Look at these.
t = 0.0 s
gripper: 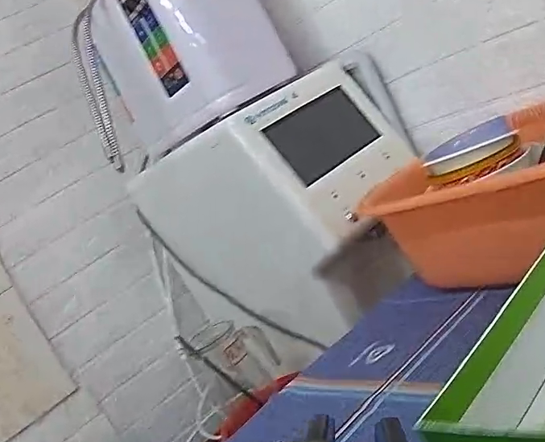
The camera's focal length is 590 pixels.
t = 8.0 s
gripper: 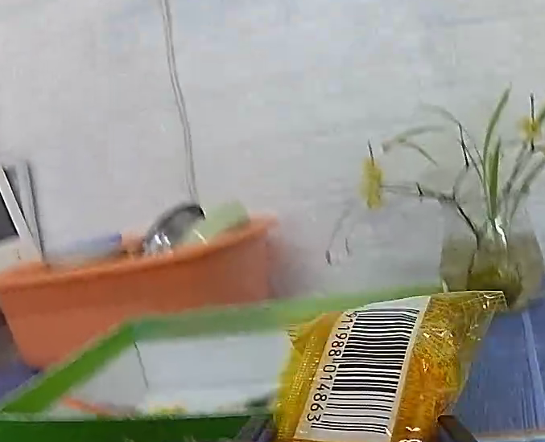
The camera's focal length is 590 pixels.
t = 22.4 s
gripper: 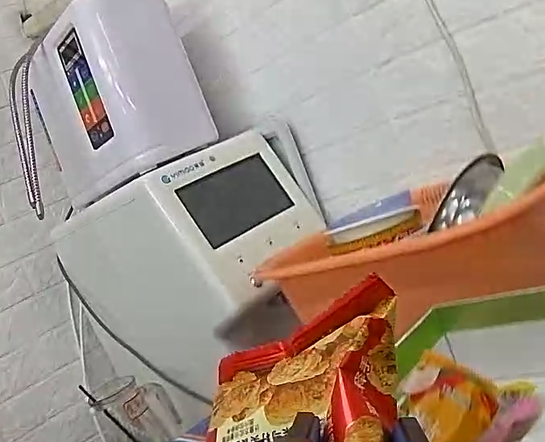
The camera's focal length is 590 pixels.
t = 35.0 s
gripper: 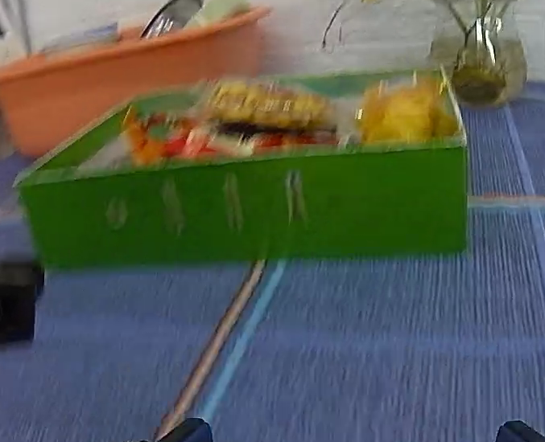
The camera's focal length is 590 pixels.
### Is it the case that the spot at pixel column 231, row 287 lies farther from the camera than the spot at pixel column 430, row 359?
yes

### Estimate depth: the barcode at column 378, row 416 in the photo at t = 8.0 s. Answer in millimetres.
123

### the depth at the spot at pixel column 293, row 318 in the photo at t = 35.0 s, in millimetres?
297

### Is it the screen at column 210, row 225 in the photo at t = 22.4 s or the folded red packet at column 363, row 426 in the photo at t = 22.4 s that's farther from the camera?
screen

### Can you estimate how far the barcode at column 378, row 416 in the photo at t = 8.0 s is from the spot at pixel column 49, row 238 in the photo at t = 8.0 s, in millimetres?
875

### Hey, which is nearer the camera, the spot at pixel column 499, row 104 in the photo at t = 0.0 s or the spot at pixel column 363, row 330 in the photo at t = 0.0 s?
spot at pixel column 363, row 330 in the photo at t = 0.0 s

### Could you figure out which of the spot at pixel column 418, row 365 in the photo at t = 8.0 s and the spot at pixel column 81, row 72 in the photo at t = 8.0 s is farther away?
spot at pixel column 81, row 72 in the photo at t = 8.0 s

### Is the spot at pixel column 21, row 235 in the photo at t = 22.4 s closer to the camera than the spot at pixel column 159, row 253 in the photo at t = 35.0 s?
no

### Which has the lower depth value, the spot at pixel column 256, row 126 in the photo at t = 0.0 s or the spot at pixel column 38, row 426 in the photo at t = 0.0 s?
spot at pixel column 256, row 126 in the photo at t = 0.0 s

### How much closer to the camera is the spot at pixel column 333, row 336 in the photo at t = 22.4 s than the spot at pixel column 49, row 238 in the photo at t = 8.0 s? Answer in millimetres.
755

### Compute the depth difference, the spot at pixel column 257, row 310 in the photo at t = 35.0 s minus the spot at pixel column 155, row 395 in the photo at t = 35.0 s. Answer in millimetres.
51

